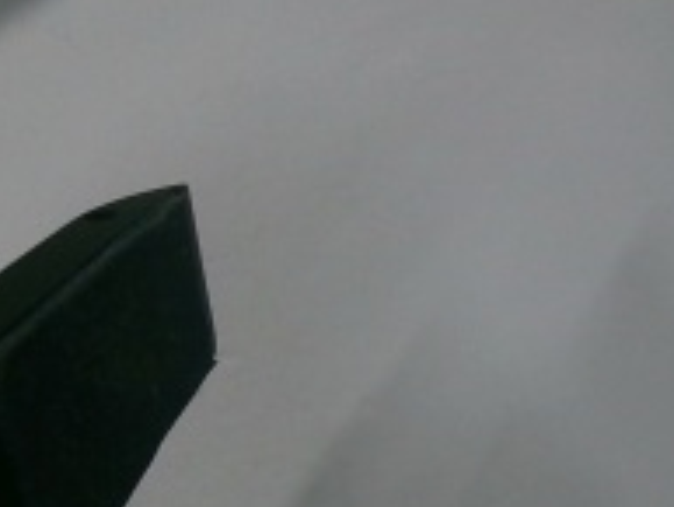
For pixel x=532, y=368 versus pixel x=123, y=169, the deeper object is pixel x=123, y=169.
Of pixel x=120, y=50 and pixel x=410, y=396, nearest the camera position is pixel x=410, y=396.
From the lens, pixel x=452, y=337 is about 14.5 cm away.
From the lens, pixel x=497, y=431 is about 13.4 cm away.
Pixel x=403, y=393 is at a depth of 14.1 cm.
